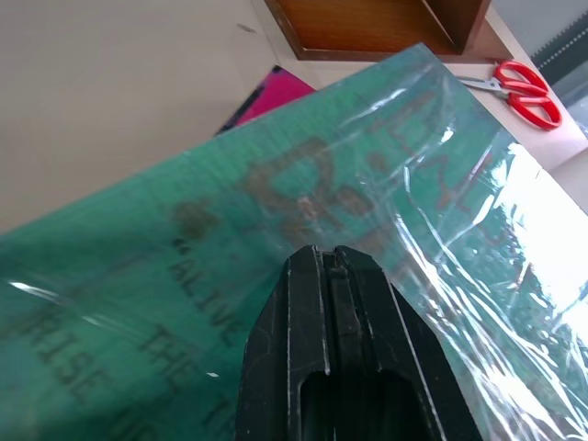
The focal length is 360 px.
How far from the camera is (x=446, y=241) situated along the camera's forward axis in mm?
127

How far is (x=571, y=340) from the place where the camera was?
129mm

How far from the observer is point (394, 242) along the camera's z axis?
0.387 feet

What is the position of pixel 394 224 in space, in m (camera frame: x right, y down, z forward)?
(0.035, 0.001, 0.121)

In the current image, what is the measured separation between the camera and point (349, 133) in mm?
125

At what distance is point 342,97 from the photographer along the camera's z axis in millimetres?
132

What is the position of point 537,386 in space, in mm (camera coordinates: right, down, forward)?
(76, 50, 109)

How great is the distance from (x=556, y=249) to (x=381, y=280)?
0.372 ft

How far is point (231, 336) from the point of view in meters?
0.085

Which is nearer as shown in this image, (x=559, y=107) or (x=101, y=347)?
(x=101, y=347)

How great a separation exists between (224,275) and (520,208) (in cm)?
12.7

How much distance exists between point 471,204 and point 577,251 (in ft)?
0.179

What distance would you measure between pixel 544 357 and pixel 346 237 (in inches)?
3.01

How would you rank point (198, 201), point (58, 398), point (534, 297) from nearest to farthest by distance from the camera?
point (58, 398) < point (198, 201) < point (534, 297)

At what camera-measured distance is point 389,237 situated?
118mm

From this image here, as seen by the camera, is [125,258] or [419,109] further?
[419,109]

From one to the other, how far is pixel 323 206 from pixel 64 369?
77 mm

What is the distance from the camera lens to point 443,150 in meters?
0.142

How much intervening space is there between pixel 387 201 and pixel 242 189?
0.051 metres

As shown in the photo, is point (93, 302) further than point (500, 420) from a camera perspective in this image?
No

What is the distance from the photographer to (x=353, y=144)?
0.124 metres

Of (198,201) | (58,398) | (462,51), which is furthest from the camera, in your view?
(462,51)

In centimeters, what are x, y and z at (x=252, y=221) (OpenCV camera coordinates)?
(-1.0, 0.0, 10.0)
